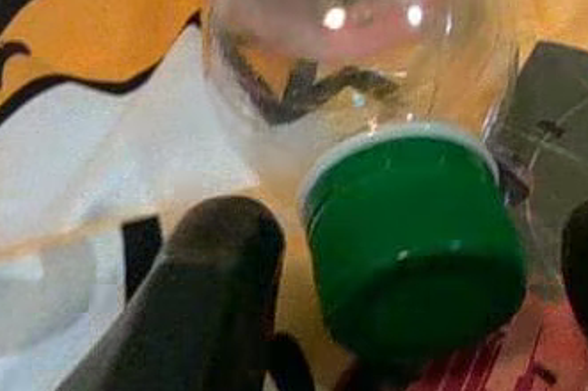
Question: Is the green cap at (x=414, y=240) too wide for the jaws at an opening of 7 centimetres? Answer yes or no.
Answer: no

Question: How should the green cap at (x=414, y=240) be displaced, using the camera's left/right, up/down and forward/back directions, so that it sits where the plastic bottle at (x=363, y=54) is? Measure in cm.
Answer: left by 0.7 centimetres, then up by 2.8 centimetres, then forward by 2.6 centimetres

